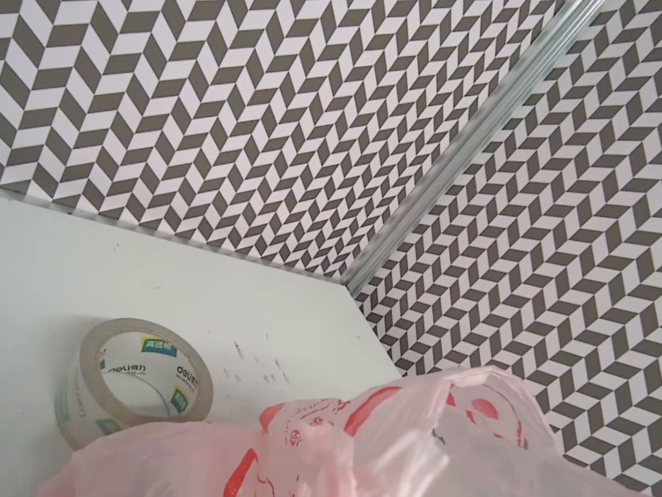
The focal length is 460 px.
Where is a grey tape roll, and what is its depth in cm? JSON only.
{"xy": [138, 376], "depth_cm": 38.4}
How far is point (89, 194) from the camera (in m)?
0.511
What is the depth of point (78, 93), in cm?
43.7
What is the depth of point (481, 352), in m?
0.707
